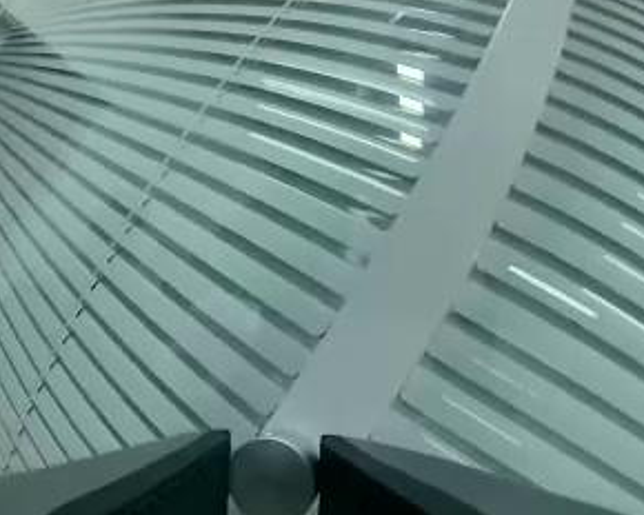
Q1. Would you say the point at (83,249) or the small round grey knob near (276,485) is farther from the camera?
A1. point at (83,249)

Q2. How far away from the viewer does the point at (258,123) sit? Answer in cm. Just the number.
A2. 20.1

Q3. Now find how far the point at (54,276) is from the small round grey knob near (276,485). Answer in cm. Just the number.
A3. 23.0

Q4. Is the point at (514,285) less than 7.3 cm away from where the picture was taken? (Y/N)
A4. N

